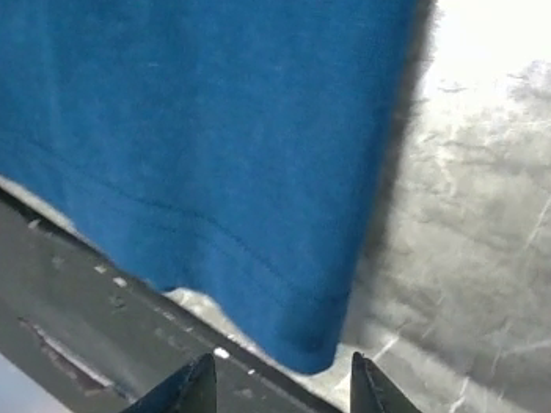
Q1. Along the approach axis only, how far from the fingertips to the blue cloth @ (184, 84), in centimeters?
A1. approximately 5.4 centimeters

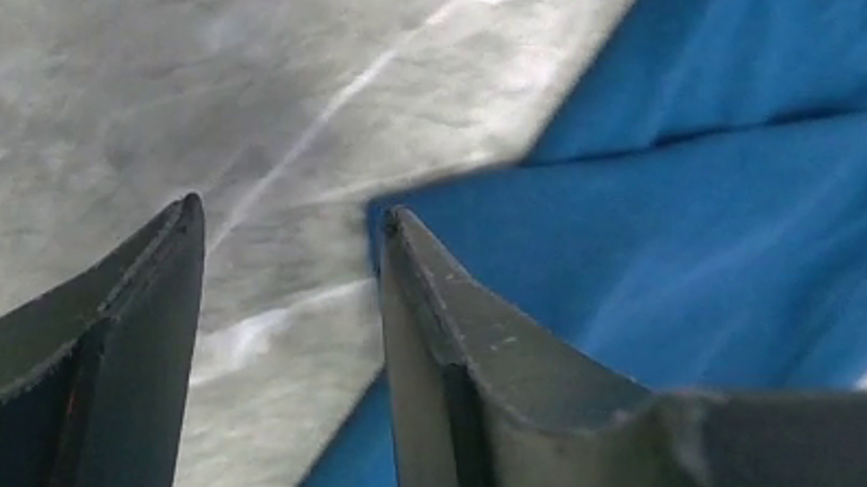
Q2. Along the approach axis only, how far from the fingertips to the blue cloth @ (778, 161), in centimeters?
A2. approximately 6.1 centimeters

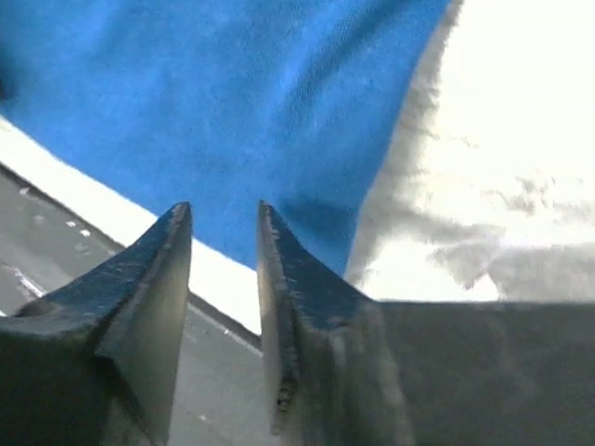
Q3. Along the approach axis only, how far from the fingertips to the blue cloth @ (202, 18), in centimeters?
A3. approximately 5.5 centimeters

